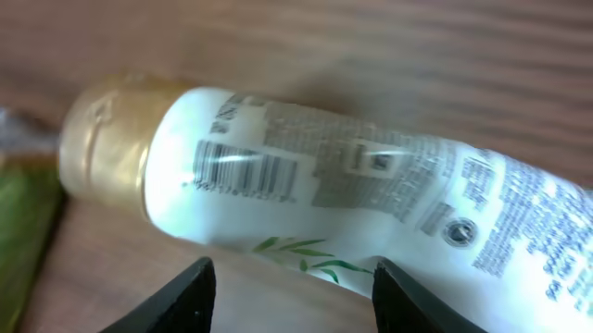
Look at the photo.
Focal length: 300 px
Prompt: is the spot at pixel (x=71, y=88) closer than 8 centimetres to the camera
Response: No.

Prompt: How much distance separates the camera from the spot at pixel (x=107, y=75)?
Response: 12.7 centimetres.

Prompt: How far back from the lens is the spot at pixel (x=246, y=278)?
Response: 13.0 centimetres.

